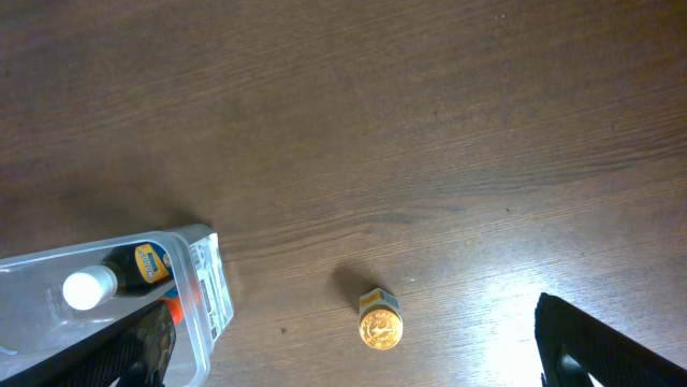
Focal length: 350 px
lateral correction for the white cap near <89, 288>	left
TCP approach offset of the white cap near <89, 288>	13 centimetres
